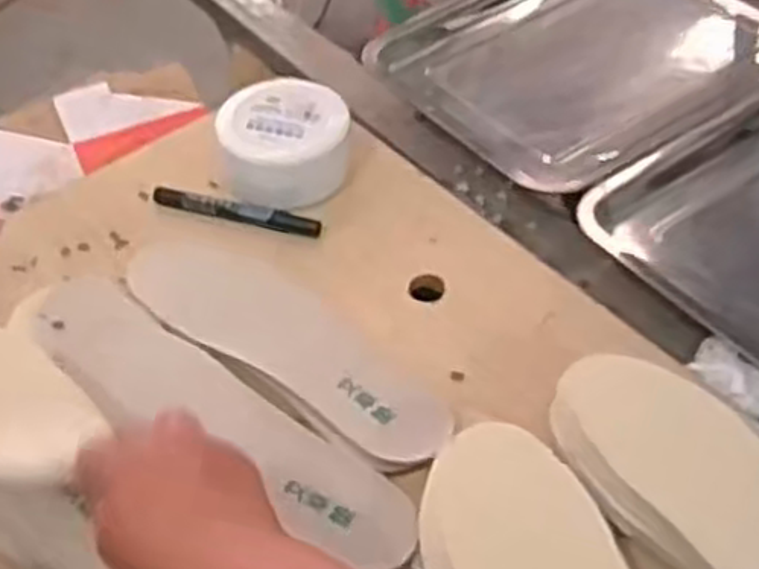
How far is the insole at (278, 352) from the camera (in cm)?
71.0
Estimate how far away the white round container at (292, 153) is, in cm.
81.6
